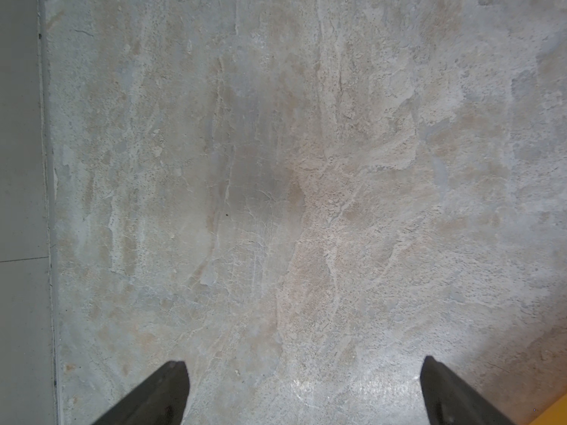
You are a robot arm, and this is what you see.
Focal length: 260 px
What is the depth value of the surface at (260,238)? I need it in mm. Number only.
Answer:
206
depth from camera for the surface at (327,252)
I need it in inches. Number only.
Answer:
7.7
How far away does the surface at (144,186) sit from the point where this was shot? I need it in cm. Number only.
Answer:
22.7
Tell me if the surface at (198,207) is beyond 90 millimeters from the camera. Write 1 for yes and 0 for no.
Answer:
1
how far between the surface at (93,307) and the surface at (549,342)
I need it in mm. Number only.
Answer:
360
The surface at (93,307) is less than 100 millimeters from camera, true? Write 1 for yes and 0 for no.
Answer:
0
